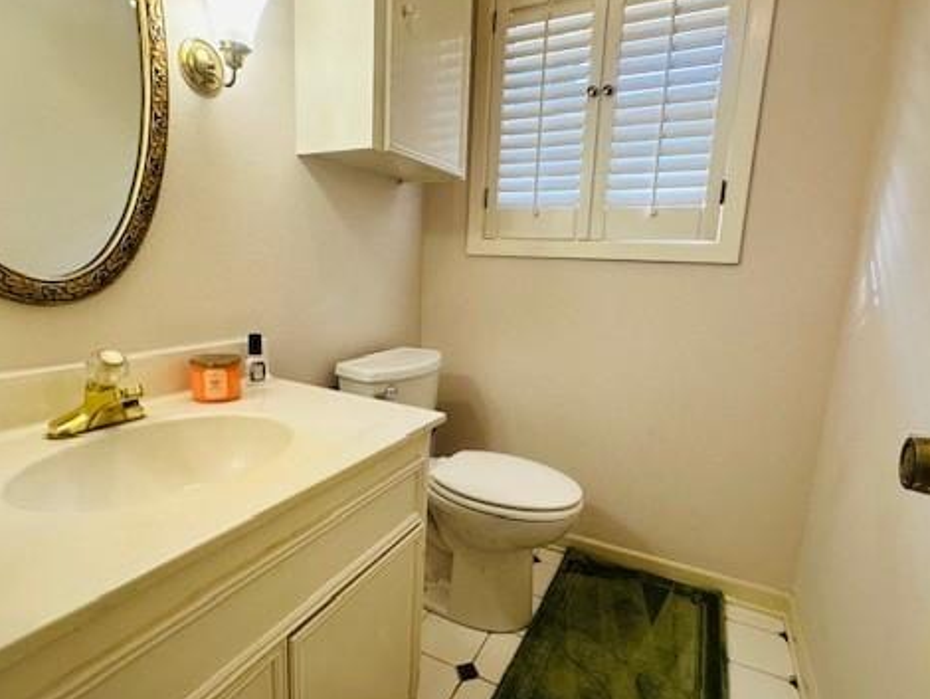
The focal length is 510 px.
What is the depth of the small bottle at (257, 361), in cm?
117.6
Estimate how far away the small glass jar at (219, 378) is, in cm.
103.9
